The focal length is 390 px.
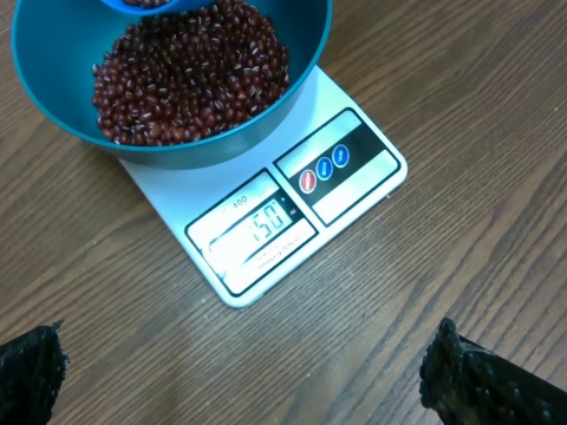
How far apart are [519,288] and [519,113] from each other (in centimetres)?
12.8

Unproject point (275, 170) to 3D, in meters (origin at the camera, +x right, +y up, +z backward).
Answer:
(-0.006, 0.028, -0.254)

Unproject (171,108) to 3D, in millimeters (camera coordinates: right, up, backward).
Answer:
(-67, 63, -225)

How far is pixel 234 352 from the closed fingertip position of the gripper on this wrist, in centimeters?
15.3

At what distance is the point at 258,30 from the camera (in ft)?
0.82

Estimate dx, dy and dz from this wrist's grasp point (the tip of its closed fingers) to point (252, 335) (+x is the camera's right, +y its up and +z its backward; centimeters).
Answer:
(-1.1, -4.4, -14.5)

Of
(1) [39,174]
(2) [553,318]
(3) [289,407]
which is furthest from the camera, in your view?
(1) [39,174]

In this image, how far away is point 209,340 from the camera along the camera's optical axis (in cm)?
23.8

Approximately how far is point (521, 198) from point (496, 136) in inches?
1.91

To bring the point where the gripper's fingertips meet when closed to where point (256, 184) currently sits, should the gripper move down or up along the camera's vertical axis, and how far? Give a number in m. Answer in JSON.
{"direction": "up", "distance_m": 0.052}

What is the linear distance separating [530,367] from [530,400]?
0.21 meters

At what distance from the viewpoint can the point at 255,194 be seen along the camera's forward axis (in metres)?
0.25

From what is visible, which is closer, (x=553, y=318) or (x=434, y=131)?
(x=553, y=318)

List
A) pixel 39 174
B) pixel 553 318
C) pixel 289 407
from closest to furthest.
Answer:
pixel 289 407 → pixel 553 318 → pixel 39 174

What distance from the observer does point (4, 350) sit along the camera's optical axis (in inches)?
2.87

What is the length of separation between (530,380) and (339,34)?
0.975 ft

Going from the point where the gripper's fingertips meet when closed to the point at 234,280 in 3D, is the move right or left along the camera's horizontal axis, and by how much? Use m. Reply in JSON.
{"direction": "left", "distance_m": 0.021}

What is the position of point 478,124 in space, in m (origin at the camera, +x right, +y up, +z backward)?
(0.141, 0.064, -0.290)

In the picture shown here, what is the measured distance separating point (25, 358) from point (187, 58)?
212mm

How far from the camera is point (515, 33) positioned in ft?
1.04

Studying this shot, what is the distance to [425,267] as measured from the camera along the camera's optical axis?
25.7 cm

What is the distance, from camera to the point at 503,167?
0.28m

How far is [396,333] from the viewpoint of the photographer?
244mm

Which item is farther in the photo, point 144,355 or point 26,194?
point 26,194

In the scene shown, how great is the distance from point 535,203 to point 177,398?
0.27m

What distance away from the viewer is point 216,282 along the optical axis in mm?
235

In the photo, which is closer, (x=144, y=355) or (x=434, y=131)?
(x=144, y=355)
